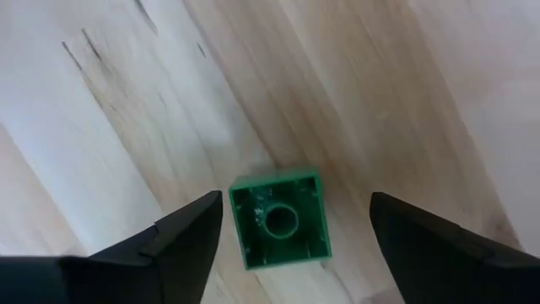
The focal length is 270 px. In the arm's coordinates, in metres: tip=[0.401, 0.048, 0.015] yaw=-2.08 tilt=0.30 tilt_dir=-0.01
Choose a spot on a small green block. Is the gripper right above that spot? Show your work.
Small green block: at (276, 198)
Going straight down, the gripper lands at: (297, 201)
Gap right in the picture ~ -0.007 m
Gap up in the picture ~ 0.004 m
Picture right, in the arm's axes = (cos(yaw), sin(yaw)) = (cos(-2.08), sin(-2.08)) = (-0.487, -0.873)
Picture up, in the arm's axes = (-sin(yaw), cos(yaw)) = (0.873, -0.487)
Move = gap right * picture right + gap up * picture up = -0.007 * (-0.487, -0.873) + 0.004 * (0.873, -0.487) = (0.007, 0.004) m
Target = tip + move = (0.401, 0.048) + (0.007, 0.004) = (0.408, 0.052) m
Distance to move = sqrt(0.007**2 + 0.004**2) = 0.008 m
Lined up (within 0.02 m)? 0.008 < 0.02, so yes
